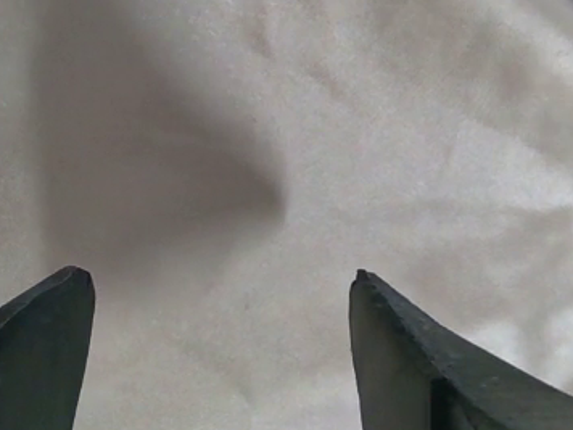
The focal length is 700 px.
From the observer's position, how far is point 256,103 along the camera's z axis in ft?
0.523

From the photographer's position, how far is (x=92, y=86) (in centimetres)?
14.6

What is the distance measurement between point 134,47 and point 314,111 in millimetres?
45

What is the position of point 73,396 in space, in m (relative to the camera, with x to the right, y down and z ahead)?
(-0.041, 0.035, 0.132)

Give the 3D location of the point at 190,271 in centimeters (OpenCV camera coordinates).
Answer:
(-2.4, 1.4, 17.1)

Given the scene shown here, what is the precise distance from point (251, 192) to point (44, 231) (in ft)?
0.162

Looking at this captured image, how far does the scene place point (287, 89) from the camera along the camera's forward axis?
0.160 meters

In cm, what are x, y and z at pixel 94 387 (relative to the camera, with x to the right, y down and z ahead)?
(-4.9, 4.3, 17.4)

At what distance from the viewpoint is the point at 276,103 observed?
0.528ft

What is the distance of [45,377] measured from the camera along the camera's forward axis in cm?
11.4

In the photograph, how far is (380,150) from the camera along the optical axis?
17.4 cm

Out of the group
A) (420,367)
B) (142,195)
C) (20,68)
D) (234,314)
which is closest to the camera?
(420,367)

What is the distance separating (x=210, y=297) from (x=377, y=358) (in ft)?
0.224

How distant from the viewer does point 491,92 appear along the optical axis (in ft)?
0.582

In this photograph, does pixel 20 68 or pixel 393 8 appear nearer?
pixel 20 68

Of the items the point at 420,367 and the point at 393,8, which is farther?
the point at 393,8

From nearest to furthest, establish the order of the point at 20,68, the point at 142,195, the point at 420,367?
the point at 420,367, the point at 20,68, the point at 142,195

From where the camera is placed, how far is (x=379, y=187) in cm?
17.8

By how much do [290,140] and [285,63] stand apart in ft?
0.061

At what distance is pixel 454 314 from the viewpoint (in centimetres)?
20.0

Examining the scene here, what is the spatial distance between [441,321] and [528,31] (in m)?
0.081

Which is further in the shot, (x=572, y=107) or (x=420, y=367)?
(x=572, y=107)

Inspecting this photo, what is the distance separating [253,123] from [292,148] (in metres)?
0.012
